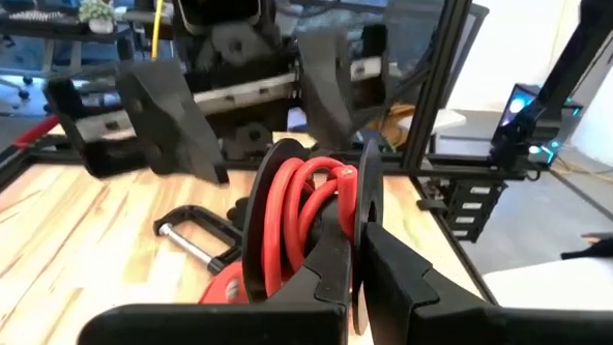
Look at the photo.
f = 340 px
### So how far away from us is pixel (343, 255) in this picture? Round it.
Close to 0.08 m.

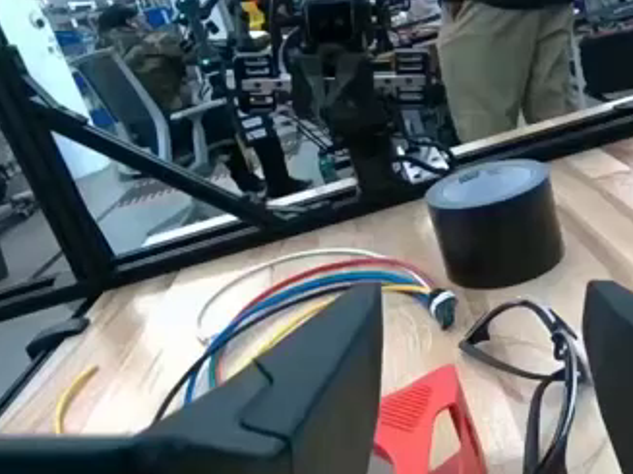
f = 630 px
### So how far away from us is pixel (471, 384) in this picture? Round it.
Close to 0.39 m.

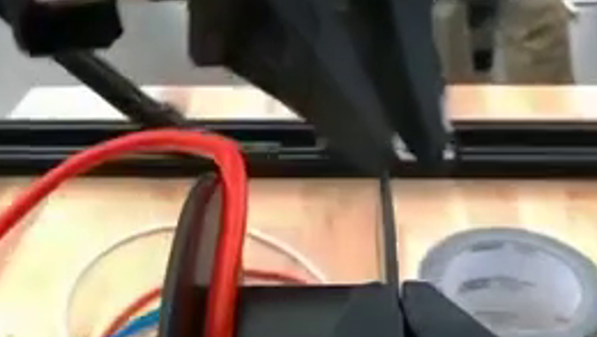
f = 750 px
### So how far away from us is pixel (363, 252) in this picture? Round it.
Close to 0.56 m.

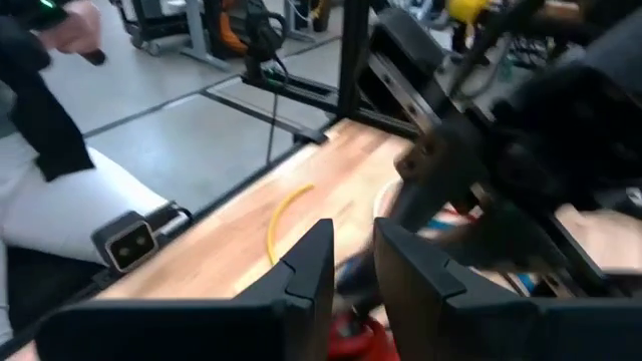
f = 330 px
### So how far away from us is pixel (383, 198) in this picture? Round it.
Close to 0.44 m.

